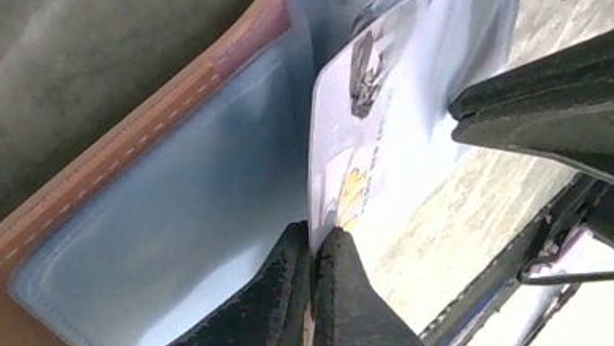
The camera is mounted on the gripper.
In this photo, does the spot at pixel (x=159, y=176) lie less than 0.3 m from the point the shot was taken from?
yes
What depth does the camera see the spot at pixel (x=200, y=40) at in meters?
~0.120 m
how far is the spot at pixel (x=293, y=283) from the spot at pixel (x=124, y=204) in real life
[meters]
~0.030 m
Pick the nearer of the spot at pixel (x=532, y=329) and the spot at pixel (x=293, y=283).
the spot at pixel (x=293, y=283)
